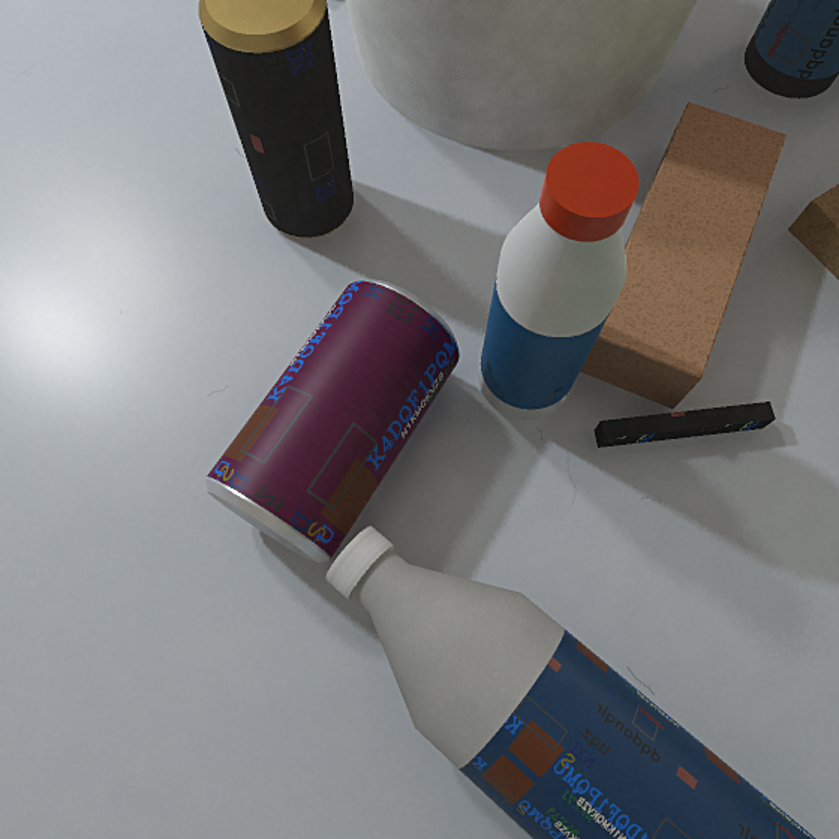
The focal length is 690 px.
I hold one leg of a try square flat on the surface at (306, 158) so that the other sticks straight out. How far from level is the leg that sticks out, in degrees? 0°
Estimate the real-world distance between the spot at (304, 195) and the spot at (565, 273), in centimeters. 17.4 cm
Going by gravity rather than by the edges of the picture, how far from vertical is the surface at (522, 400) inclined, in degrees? 0°
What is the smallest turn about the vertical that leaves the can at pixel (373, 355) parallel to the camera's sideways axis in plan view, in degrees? 59°
